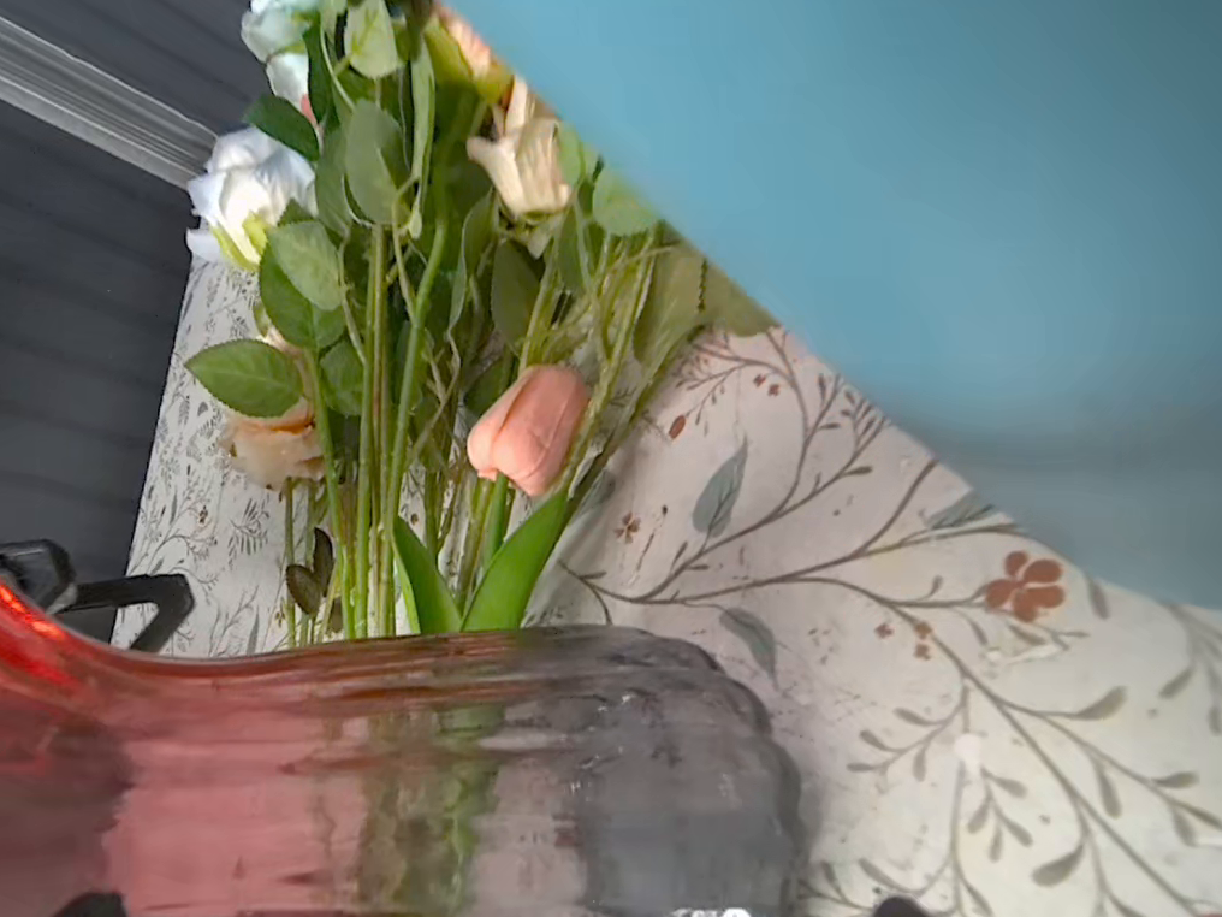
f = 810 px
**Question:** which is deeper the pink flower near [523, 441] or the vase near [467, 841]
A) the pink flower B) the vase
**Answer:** A

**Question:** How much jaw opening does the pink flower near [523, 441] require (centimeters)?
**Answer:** 3.1 cm.

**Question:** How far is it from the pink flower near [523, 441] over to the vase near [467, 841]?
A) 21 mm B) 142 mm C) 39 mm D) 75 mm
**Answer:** B

